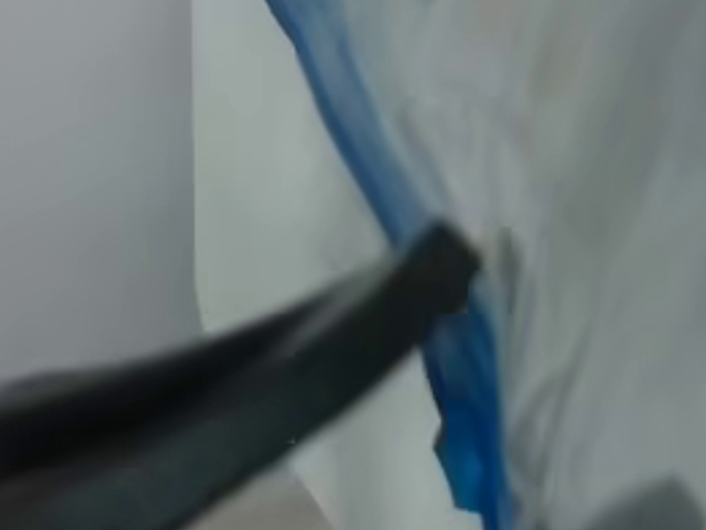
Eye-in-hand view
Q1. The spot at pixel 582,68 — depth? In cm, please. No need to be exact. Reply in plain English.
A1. Along the camera's viewing axis, the spot at pixel 582,68 is 41 cm out.

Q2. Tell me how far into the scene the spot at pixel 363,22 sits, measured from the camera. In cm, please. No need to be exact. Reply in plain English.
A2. The depth of the spot at pixel 363,22 is 52 cm.

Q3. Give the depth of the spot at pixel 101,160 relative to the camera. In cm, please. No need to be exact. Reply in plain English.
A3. The range from the camera to the spot at pixel 101,160 is 89 cm.

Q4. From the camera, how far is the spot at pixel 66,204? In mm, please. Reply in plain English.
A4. The range from the camera to the spot at pixel 66,204 is 897 mm.

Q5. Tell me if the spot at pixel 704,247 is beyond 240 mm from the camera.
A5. Yes.

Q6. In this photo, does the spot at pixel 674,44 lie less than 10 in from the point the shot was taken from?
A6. No.

